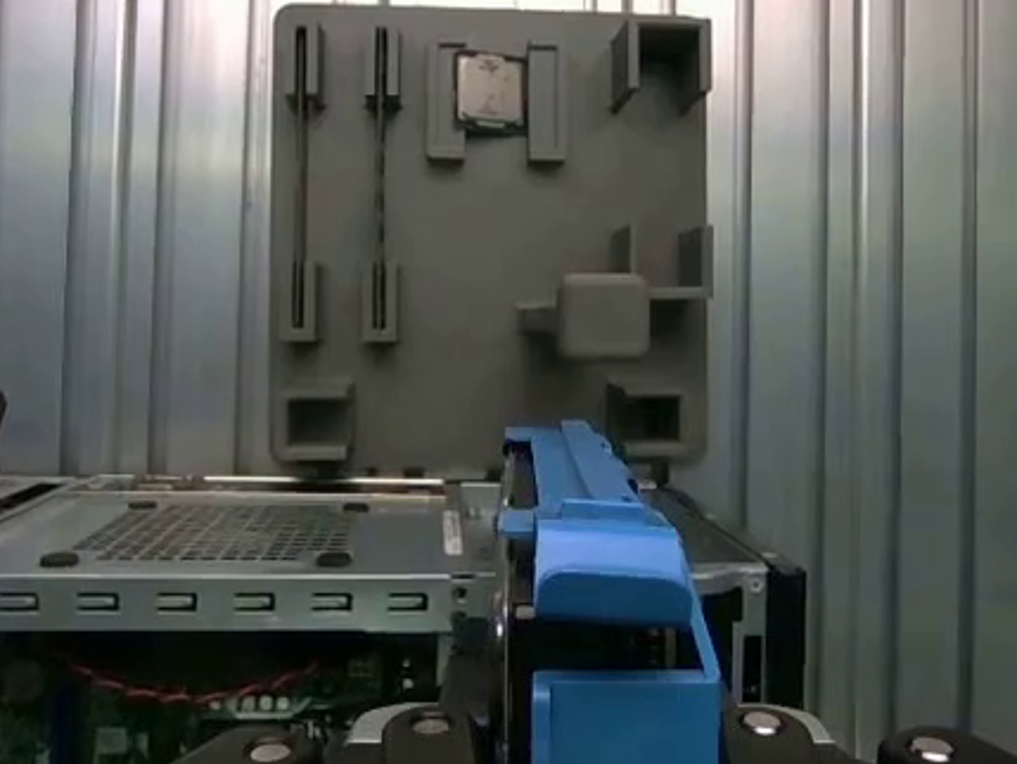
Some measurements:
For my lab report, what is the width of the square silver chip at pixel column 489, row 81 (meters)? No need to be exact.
Just about 0.03 meters.
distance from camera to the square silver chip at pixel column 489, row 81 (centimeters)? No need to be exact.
44 centimeters, roughly.
